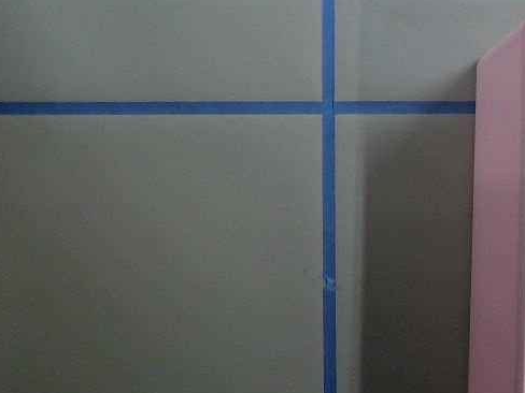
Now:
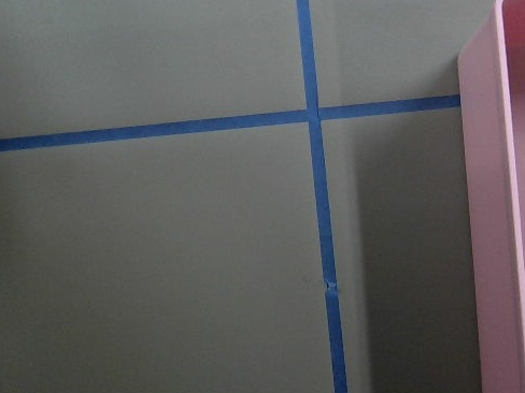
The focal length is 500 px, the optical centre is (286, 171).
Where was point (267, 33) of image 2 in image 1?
[288, 19]
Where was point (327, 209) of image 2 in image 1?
[333, 205]
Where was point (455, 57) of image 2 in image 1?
[475, 63]
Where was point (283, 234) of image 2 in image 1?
[286, 226]
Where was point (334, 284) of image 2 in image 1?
[332, 280]
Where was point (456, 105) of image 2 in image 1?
[470, 112]
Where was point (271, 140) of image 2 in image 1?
[283, 129]
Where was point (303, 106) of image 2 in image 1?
[319, 98]
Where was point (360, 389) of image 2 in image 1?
[349, 386]
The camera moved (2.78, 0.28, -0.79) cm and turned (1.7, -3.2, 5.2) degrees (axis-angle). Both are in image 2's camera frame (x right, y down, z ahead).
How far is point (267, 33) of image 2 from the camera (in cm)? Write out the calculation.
In image 1: (288, 19)
Lens distortion: small
Corrected for the turn = (288, 19) rotated by (-1.7, 3.2, -5.2) degrees = (303, 34)
Shift in x = 303 - 267 = 36 px
Pixels from centre = 303 - 286 = 17 px
Depth = (focal length · move right - pixels from centre · move ahead) / shift = (500 · 2.78 - 17 · (-0.79)) / 36 = (1390 - (-13.43)) / 36 = 1403.43 / 36 = 39.0 cm
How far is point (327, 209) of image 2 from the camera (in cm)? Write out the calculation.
In image 1: (333, 205)
Lens distortion: small
Corrected for the turn = (333, 205) rotated by (-1.7, 3.2, -5.2) degrees = (365, 214)
Shift in x = 365 - 327 = 38 px
Pixels from centre = 365 - 286 = 79 px
Depth = (focal length · move right - pixels from centre · move ahead) / shift = (500 · 2.78 - 79 · (-0.79)) / 38 = (1390 - (-62.41)) / 38 = 1452.41 / 38 = 38.2 cm
